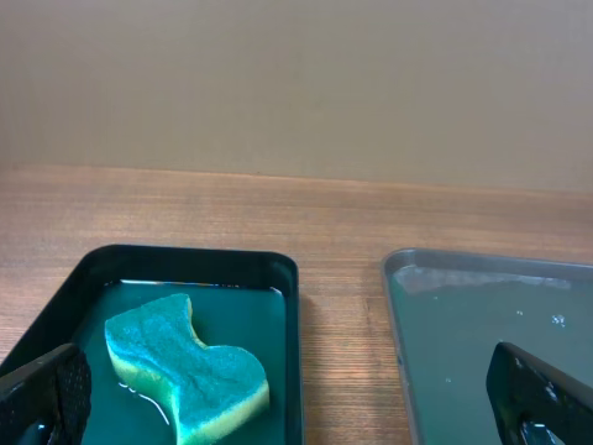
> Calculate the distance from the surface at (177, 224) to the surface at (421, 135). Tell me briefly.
I get 36.8 cm.
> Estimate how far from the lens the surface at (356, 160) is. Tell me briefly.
Estimated at 60.7 cm.
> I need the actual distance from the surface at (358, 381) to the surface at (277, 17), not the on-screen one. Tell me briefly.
My estimate is 43.6 cm.
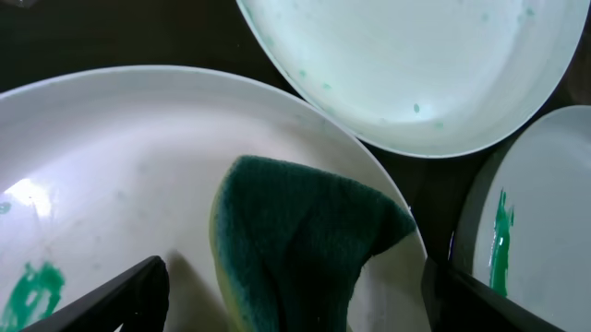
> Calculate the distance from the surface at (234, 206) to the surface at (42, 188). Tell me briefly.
I get 6.5 cm.
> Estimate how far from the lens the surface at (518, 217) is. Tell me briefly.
Estimated at 16.6 cm.
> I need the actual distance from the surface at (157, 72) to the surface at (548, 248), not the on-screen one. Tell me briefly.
My estimate is 22.1 cm.
